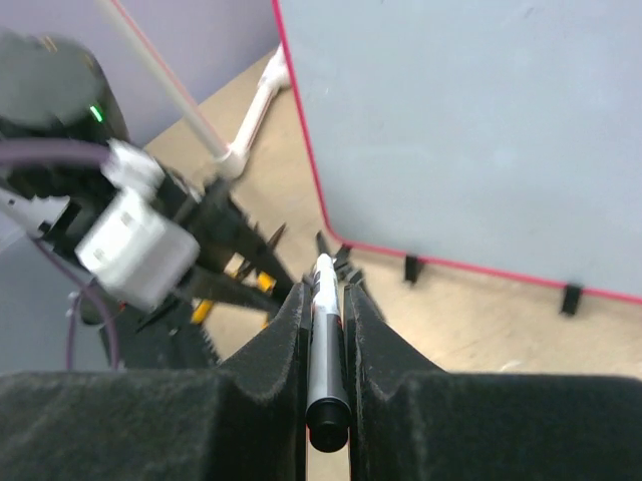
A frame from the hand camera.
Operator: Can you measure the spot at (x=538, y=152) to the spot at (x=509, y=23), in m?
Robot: 0.095m
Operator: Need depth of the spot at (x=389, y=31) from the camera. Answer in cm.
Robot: 32.2cm
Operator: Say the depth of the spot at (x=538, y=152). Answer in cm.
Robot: 32.1cm
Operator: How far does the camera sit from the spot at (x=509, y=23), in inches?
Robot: 11.0in
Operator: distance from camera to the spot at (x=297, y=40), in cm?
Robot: 36.4cm
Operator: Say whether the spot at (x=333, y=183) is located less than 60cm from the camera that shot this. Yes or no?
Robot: yes
